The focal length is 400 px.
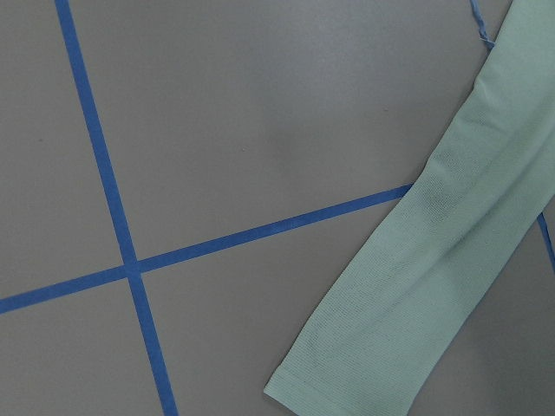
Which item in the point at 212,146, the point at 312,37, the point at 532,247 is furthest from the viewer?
the point at 532,247

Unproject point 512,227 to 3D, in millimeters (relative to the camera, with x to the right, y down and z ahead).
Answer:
(232, 17, 400)

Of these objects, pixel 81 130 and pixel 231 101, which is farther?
pixel 231 101

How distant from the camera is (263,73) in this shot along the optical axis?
1.171 ft

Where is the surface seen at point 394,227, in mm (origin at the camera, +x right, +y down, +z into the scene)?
(106, 16, 368)

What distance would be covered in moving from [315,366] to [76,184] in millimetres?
237

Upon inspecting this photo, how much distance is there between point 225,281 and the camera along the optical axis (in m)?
0.33

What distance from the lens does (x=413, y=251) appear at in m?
0.37

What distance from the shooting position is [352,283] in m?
0.35

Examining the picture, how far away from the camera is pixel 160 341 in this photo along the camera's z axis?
0.31 meters

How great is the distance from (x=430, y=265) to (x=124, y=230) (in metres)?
0.27

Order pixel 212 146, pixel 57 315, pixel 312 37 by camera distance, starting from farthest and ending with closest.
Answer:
1. pixel 312 37
2. pixel 212 146
3. pixel 57 315

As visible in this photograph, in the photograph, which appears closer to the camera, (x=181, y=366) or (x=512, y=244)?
(x=181, y=366)

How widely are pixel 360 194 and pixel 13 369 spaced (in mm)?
301

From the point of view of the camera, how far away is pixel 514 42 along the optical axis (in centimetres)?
44.0

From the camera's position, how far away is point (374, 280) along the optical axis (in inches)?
14.03

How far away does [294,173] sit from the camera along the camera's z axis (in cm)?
35.3

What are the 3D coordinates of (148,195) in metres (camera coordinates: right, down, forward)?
(-0.102, -0.012, 0.318)

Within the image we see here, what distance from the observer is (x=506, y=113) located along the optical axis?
42.4 cm

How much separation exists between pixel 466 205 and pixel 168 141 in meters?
0.28

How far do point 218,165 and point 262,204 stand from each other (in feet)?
0.16

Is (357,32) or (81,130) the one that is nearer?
(81,130)

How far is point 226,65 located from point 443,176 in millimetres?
228
